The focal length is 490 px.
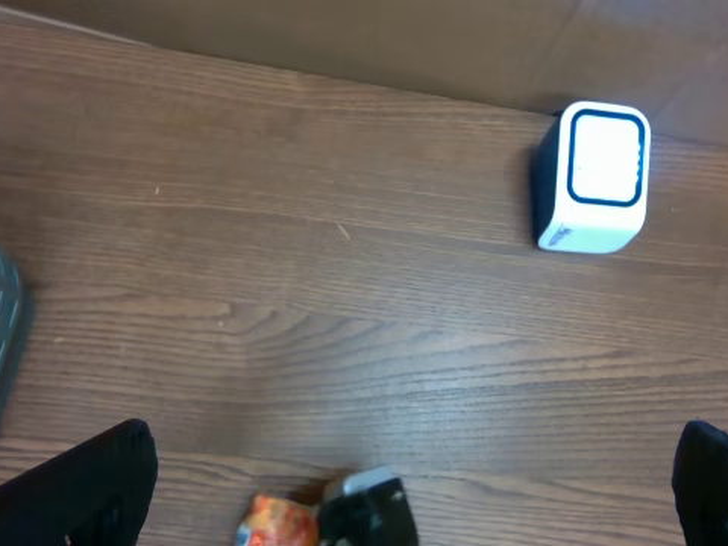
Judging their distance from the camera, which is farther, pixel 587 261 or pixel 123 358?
pixel 587 261

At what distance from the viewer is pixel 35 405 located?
405 mm

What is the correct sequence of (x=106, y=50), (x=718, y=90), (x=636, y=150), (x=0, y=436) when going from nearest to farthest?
1. (x=0, y=436)
2. (x=636, y=150)
3. (x=718, y=90)
4. (x=106, y=50)

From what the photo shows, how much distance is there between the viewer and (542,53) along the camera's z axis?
1.511 ft

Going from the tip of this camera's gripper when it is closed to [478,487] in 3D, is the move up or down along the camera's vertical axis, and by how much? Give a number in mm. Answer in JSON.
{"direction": "down", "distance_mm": 146}

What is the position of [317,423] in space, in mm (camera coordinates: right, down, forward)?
(-37, 125, 414)

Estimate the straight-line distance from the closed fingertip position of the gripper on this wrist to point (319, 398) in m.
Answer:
0.336

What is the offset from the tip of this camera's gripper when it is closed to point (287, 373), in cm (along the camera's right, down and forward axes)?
(-7.2, 5.1, 33.0)

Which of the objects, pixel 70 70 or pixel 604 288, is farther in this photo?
pixel 70 70

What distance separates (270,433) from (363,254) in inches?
6.90

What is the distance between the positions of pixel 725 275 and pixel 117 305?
1.945ft

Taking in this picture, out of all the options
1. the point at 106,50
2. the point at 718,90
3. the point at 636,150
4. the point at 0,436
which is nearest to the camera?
the point at 0,436

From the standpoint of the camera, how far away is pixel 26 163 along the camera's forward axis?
1.543ft

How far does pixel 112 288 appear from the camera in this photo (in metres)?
0.439

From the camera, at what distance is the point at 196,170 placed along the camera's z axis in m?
0.479

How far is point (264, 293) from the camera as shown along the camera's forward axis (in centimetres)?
44.6

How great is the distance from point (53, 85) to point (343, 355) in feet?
1.250

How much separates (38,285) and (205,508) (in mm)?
232

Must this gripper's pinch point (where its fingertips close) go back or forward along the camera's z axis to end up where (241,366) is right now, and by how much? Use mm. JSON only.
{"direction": "forward", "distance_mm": 330}

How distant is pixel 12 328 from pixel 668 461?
439 mm

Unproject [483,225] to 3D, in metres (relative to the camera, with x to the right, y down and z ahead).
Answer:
(0.119, -0.048, 0.483)

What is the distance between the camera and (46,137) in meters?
0.480

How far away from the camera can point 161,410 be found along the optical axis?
409 mm

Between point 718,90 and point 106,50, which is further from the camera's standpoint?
point 106,50

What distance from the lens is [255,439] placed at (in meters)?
0.407

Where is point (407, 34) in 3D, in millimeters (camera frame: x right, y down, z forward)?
(42, -227, 465)

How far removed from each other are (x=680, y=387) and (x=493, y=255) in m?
0.219
